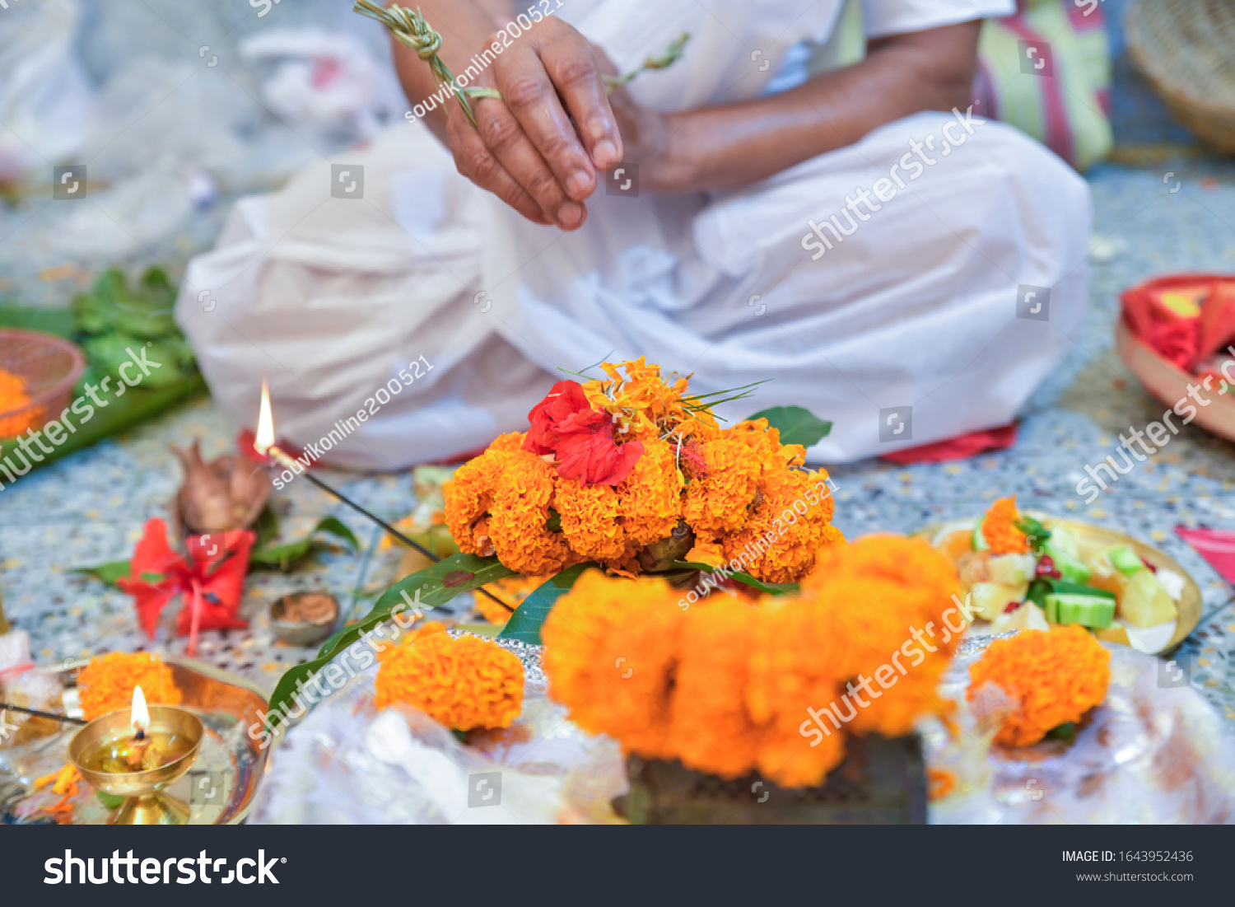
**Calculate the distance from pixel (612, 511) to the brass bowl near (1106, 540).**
19.5 inches

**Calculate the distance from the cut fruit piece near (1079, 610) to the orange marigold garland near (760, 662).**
18.1 inches

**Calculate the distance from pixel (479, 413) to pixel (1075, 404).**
22.3 inches

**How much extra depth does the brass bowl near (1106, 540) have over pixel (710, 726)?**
18.3 inches

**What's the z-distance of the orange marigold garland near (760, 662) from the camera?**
27.4 inches

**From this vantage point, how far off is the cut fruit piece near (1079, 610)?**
42.7 inches

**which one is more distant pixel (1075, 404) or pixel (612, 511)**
Pixel (1075, 404)

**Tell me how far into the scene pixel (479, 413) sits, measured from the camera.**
56.1 inches

